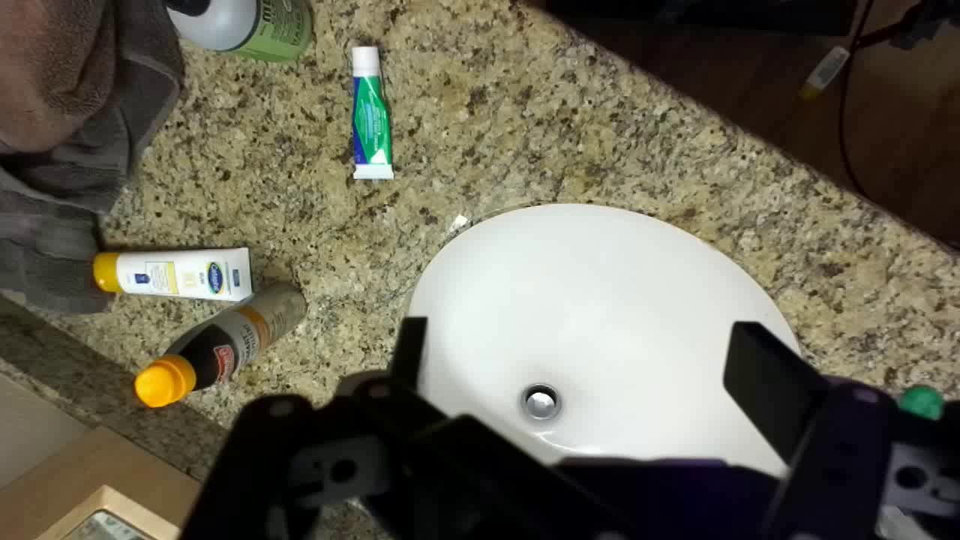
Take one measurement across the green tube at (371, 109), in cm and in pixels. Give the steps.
Physical size ~ 11.7 cm
Edge pixels: (369, 47), (374, 179)
Size in the image = sqrt((374 - 369)**2 + (179 - 47)**2) = 132 px
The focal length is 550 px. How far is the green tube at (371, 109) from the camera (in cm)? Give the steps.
Depth = focal length * physical size / size in the image = 550 * 11.7 / 132 = 48.8 cm
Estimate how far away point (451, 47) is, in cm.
49.0
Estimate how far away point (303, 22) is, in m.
0.492
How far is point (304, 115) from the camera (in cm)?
52.9
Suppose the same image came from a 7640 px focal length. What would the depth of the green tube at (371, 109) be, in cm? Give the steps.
Depth = focal length * physical size / size in the image = 7640 * 11.7 / 132 = 677.2 cm
